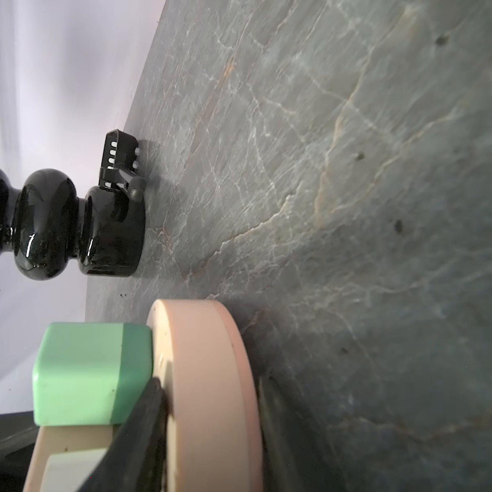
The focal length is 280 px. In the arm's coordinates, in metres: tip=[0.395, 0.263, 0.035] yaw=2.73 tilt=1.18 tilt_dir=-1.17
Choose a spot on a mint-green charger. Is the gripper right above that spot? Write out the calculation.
Mint-green charger: at (89, 374)
Going straight down, the gripper lands at: (270, 386)
Error right in the image ≈ -0.023 m
Error up in the image ≈ 0.006 m
Image right, in the arm's axes = (cos(yaw), sin(yaw)) = (cos(2.73), sin(2.73)) = (-0.916, 0.400)
Image up, in the arm's axes = (-sin(yaw), cos(yaw)) = (-0.400, -0.916)
Move = error right × image right + error up × image up = -0.023 × (-0.916, 0.400) + 0.006 × (-0.400, -0.916) = (0.019, -0.015) m
New position = tip + move = (0.395, 0.263) + (0.019, -0.015) = (0.414, 0.248) m
Distance to move = √(0.019² + (-0.015)²) = 0.024 m
Lined up (within 0.02 m)? 0.024 ≥ 0.02, so no
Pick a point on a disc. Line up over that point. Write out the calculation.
Disc: at (208, 383)
Going straight down, the gripper lands at: (270, 386)
Error right in the image ≈ 0.017 m (as if seen from straight overhead; perspective puts the point's pixel left of the landing spot)
Error up in the image ≈ 0.009 m
Image right, in the arm's axes = (cos(yaw), sin(yaw)) = (cos(2.73), sin(2.73)) = (-0.916, 0.400)
Image up, in the arm's axes = (-sin(yaw), cos(yaw)) = (-0.400, -0.916)
Move = error right × image right + error up × image up = 0.017 × (-0.916, 0.400) + 0.009 × (-0.400, -0.916) = (-0.019, -0.001) m
New position = tip + move = (0.395, 0.263) + (-0.019, -0.001) = (0.376, 0.262) m
Distance to move = √((-0.019)² + (-0.001)²) = 0.019 m
Lined up before the move (within 0.02 m)? 0.019 < 0.02, so yes
